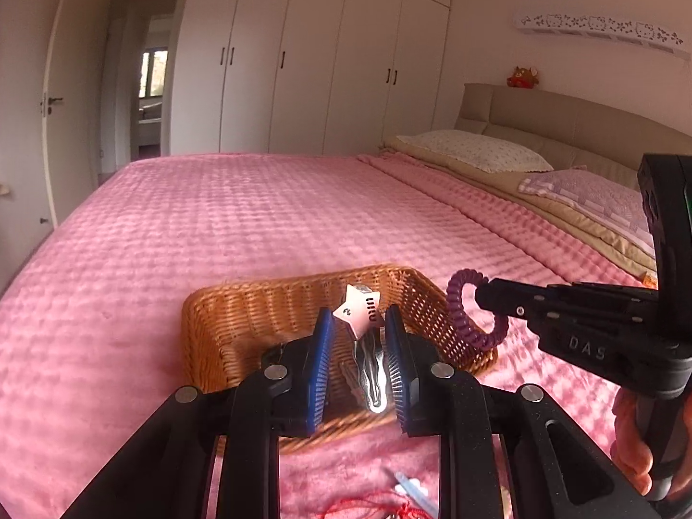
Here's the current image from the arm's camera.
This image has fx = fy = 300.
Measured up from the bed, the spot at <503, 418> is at one hundred eighty-eight millimetres.
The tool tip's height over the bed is one hundred sixty-three millimetres.
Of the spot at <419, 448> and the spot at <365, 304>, the spot at <419, 448> is lower.
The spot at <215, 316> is thirty-three millimetres above the bed.
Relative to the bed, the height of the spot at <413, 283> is fifty millimetres.
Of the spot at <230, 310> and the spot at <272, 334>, the spot at <230, 310> is higher.
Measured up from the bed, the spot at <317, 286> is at forty-nine millimetres.
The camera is two hundred fifty millimetres above the bed.
